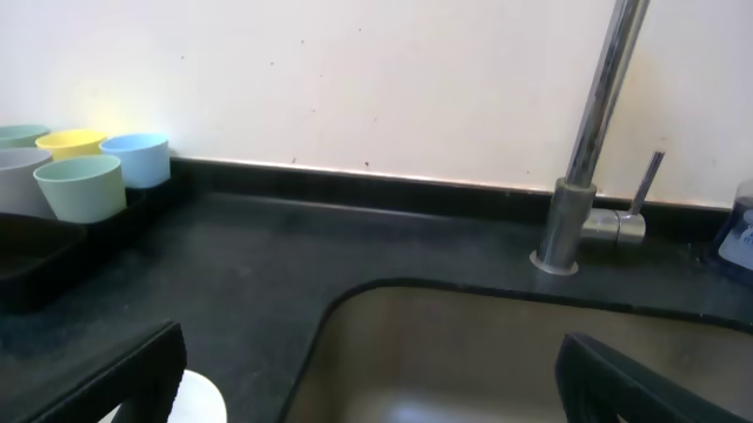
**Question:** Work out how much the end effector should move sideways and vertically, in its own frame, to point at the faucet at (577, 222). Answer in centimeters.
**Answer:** 19.4 cm right; 11.1 cm down

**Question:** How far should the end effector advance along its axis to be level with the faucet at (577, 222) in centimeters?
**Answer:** Approximately 25.9 cm

